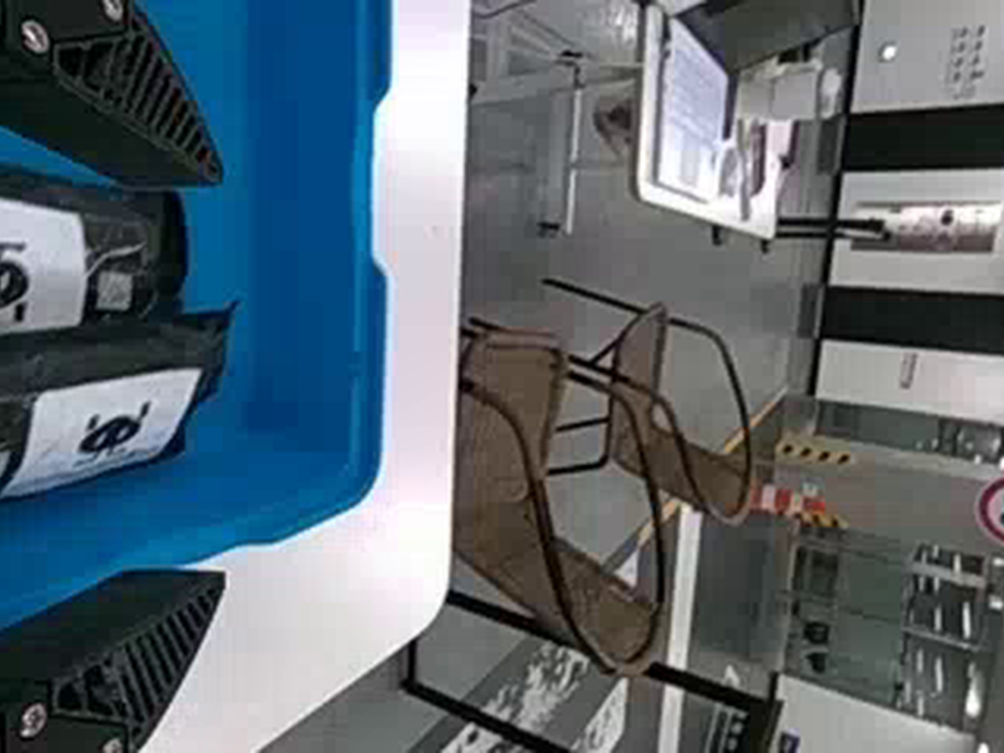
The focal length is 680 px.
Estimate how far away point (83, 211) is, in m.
0.254
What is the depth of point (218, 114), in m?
0.331
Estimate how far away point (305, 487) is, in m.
0.321
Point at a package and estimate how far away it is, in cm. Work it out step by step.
Pixel: (39, 252)
Edges: (42, 177), (42, 327)
Apparent span = 327 − 177 = 150 px
Physical span ≈ 5.4 cm
Depth = focal length × physical span / apparent span = 680 × 5.4 / 150 = 24.5 cm
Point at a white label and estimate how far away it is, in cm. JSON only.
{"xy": [108, 421], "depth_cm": 24.8}
